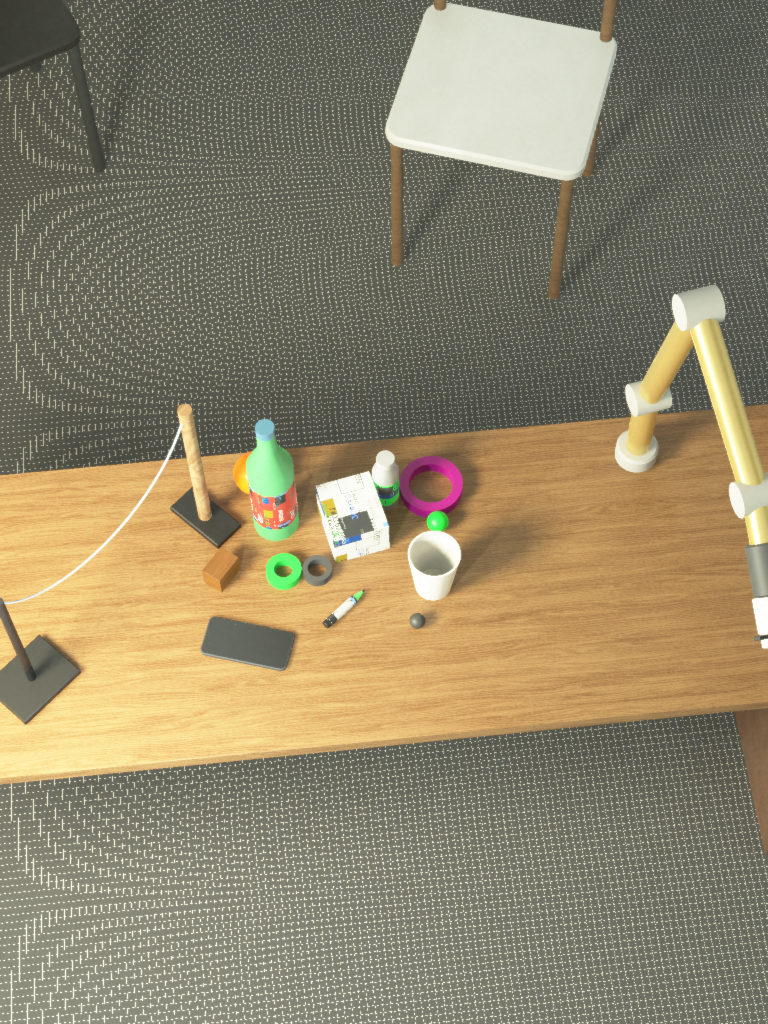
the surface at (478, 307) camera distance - 4.2 m
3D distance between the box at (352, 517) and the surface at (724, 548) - 0.6 m
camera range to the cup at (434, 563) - 3.0 m
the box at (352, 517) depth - 3.0 m
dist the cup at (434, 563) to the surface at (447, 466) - 0.2 m
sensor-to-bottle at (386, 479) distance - 3.0 m
